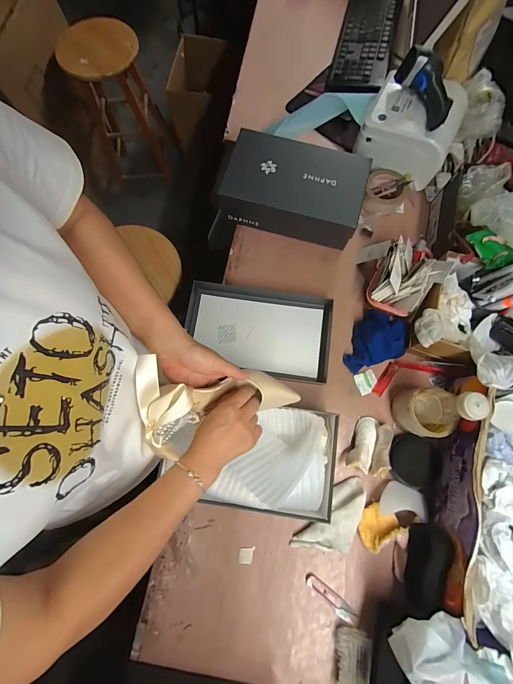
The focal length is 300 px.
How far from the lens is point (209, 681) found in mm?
493

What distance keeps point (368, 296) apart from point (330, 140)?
464 mm

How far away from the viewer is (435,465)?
54.9cm

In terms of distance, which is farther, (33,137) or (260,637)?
(260,637)

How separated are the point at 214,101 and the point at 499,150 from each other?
995mm

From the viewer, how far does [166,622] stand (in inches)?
20.46

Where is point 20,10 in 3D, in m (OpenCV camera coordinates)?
(-0.714, -1.002, 0.908)

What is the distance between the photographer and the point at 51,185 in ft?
0.915

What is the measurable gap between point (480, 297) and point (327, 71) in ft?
2.395

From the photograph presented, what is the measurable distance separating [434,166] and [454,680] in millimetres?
877

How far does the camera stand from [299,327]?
25.94 inches

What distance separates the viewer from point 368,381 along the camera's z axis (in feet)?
2.046

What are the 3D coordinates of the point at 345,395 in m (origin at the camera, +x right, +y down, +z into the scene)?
(0.183, 0.110, 0.614)

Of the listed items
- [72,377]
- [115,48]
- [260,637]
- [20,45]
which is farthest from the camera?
[115,48]

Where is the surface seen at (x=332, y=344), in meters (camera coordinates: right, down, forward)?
(0.165, 0.005, 0.649)

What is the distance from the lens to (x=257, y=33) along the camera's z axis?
1.171m

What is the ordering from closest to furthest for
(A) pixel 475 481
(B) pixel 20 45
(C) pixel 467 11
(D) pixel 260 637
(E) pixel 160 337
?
(E) pixel 160 337
(A) pixel 475 481
(D) pixel 260 637
(C) pixel 467 11
(B) pixel 20 45

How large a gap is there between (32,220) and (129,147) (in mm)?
1587

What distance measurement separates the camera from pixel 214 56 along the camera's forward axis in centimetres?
116.3

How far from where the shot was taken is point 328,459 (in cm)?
52.8

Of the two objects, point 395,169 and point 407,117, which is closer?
point 407,117

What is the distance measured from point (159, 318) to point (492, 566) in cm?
59.1

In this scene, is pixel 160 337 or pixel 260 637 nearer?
pixel 160 337
